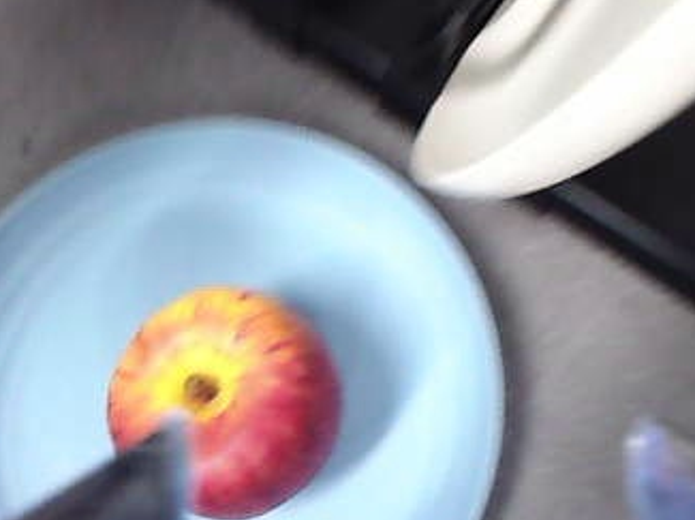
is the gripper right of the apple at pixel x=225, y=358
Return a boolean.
True
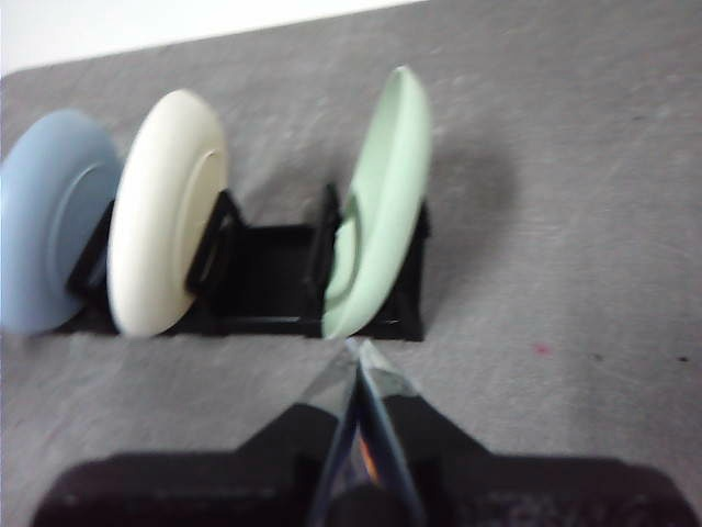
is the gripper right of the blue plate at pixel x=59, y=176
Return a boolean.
True
